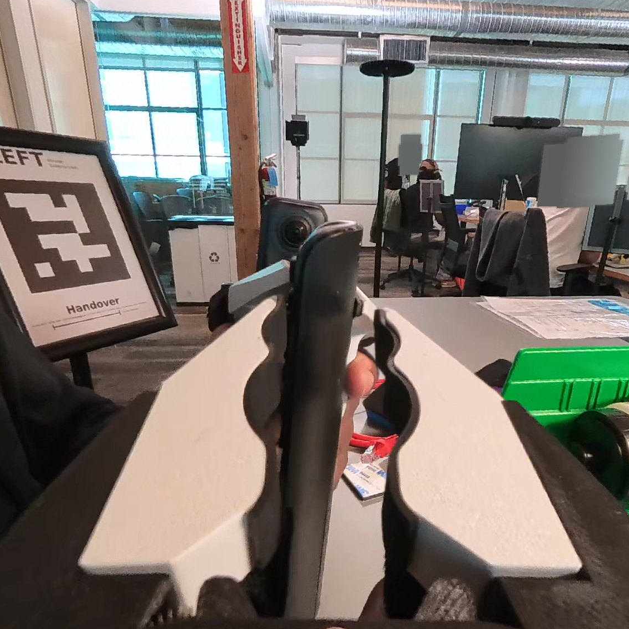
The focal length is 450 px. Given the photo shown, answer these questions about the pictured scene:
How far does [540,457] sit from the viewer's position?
0.078 meters

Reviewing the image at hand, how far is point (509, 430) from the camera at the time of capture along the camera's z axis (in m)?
0.085

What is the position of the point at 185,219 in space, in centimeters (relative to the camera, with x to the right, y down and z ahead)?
(-109.6, -78.4, 402.3)

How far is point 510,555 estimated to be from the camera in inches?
2.44

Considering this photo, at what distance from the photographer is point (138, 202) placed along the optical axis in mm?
4598

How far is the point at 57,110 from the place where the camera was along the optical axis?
3.423 meters

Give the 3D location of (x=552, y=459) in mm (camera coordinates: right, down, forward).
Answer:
(44, 27, 78)

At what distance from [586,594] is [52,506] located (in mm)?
80

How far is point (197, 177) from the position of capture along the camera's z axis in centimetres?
489.6

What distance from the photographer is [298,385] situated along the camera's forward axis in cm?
13.5

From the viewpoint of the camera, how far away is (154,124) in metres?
5.060

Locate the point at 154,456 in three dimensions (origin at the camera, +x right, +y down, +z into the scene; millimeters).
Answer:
(-28, 26, 80)

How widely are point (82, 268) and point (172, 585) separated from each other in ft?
2.236

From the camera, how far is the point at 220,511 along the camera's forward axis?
6.9 centimetres
